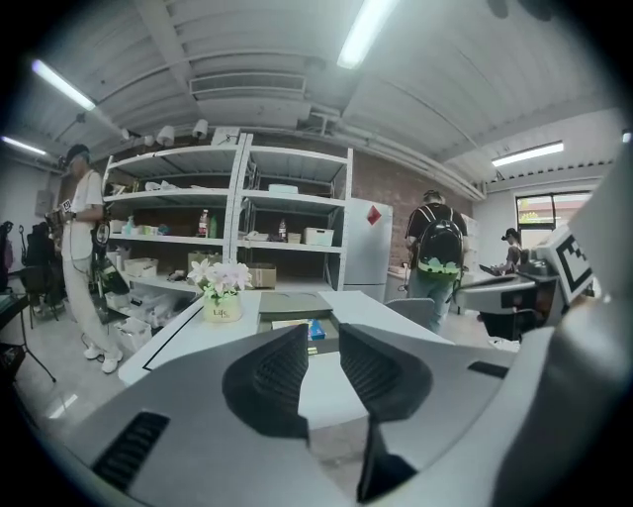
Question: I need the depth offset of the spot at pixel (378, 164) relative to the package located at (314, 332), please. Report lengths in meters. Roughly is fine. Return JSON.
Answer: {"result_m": 1.7}

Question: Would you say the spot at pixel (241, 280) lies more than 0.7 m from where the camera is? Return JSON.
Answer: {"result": false}

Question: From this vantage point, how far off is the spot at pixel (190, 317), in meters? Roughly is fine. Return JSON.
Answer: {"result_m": 0.4}

